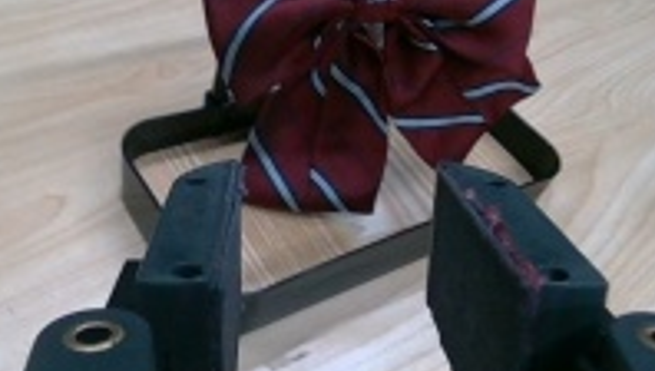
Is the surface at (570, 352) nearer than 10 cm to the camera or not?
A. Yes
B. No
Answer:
A. Yes
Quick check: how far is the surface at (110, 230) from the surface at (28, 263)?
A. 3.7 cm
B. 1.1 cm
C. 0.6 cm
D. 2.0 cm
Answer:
A. 3.7 cm
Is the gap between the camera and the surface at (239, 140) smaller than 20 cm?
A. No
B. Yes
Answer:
A. No
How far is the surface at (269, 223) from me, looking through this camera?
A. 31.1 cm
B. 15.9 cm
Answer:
A. 31.1 cm
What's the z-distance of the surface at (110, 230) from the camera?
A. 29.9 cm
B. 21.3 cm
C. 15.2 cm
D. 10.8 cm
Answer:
A. 29.9 cm
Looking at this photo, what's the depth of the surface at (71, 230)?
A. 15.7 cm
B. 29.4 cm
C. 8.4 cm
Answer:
B. 29.4 cm
